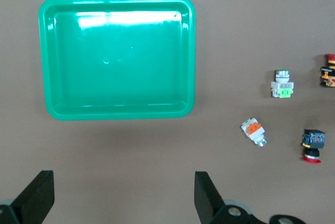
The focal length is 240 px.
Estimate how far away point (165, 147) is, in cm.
57.9
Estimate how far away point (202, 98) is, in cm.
56.4
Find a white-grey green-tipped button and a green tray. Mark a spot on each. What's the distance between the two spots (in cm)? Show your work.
White-grey green-tipped button: pixel (283, 85), depth ≈ 53.7 cm
Green tray: pixel (46, 58), depth ≈ 51.1 cm
Gap in the image plane ≈ 52.8 cm
Depth gap = 53.7 - 51.1 = 2.6 cm
Straight-line distance = √(gap in the image plane² + depth gap²) = √(52.8² + 2.6²) = 52.9 cm
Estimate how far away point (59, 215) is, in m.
0.603
